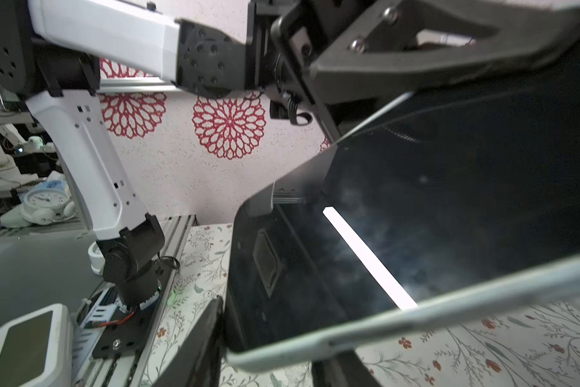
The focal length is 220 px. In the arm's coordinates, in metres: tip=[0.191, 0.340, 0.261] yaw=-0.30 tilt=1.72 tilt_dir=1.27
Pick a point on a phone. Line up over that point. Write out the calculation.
Phone: pixel (419, 230)
Going straight down, the gripper lands at: (267, 312)
Offset right in the picture ≈ 0.041 m
Offset up in the picture ≈ -0.023 m (as if seen from straight overhead; perspective puts the point's pixel above the landing spot)
Picture right, in the arm's axes = (cos(yaw), sin(yaw)) = (cos(-0.30), sin(-0.30)) = (0.955, -0.296)
Picture up, in the arm's axes = (-sin(yaw), cos(yaw)) = (0.296, 0.955)
Move = offset right × picture right + offset up × picture up = 0.041 × (0.955, -0.296) + (-0.023) × (0.296, 0.955) = (0.032, -0.034) m
Goal = tip + move = (0.191, 0.340) + (0.032, -0.034) = (0.223, 0.306) m
Length of the move = √(0.032² + (-0.034)²) = 0.047 m
Lined up already (within 0.02 m)? 0.047 ≥ 0.02, so no
